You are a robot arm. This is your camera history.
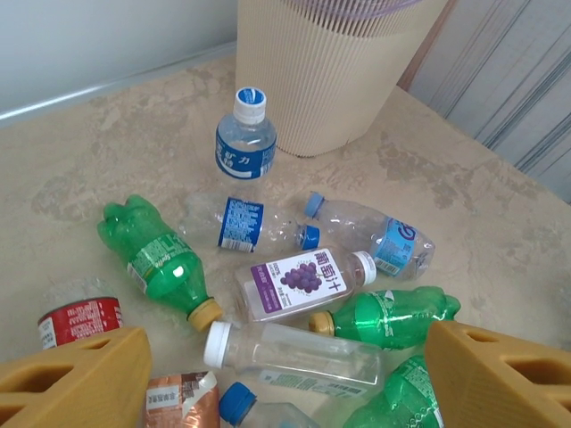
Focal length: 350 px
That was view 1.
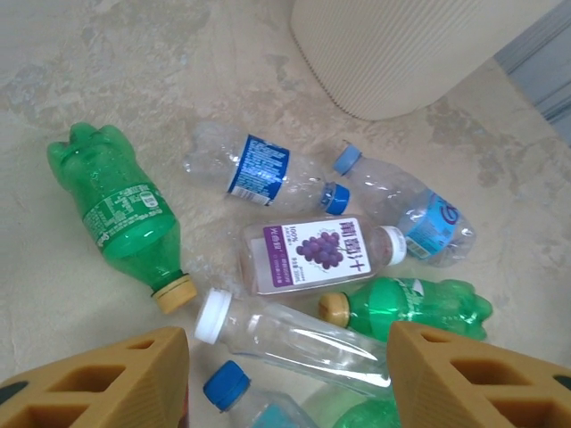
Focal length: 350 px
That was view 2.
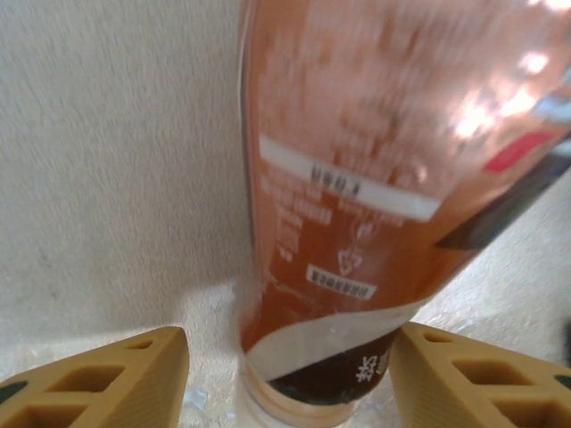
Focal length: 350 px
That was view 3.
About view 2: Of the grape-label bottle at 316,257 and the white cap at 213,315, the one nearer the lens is the white cap.
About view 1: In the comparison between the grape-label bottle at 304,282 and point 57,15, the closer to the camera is the grape-label bottle at 304,282.
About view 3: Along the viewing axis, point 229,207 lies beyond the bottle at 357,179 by 4.1 cm.
